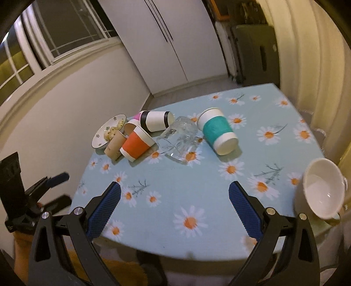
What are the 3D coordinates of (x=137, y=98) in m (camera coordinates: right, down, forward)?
(-0.414, -0.543, 1.425)

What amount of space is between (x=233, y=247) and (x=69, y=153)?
87.7 cm

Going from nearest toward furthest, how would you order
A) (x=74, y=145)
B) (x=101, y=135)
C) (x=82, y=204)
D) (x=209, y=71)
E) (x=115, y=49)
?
(x=82, y=204), (x=101, y=135), (x=74, y=145), (x=115, y=49), (x=209, y=71)

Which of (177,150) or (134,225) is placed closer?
(134,225)

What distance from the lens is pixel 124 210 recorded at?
291mm

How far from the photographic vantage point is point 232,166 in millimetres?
261

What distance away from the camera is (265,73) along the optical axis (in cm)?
81.1

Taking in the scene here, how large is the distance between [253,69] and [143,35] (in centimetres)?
117.6

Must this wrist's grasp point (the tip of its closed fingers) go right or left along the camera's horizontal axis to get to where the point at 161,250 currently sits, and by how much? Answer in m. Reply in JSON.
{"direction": "left", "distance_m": 0.024}

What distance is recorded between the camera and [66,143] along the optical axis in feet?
2.033

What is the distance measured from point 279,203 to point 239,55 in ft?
3.740

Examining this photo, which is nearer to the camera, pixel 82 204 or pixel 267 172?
pixel 267 172

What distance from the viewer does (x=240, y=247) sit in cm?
15.3

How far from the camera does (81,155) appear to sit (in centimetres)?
72.1

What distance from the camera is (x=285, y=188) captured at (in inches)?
7.00

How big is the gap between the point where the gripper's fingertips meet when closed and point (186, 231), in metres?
0.147

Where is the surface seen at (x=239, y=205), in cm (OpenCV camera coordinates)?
(5.1, 4.6, 8.9)

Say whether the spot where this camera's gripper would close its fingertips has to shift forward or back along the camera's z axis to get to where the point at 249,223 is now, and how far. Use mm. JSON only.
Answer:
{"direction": "back", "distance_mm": 60}

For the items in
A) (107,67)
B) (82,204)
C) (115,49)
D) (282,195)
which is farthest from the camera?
(115,49)

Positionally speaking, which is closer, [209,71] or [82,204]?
[82,204]

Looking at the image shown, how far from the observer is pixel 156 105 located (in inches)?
61.03

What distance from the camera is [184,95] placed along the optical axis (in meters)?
1.452

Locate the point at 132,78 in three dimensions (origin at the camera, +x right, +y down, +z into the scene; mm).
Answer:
(-474, -773, 1357)

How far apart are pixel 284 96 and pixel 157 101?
1.444 meters

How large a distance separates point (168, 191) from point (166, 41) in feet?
4.939

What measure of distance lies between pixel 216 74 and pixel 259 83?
61.4 centimetres

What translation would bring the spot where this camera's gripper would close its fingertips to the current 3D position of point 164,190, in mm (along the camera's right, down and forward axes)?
(-22, 62, 160)
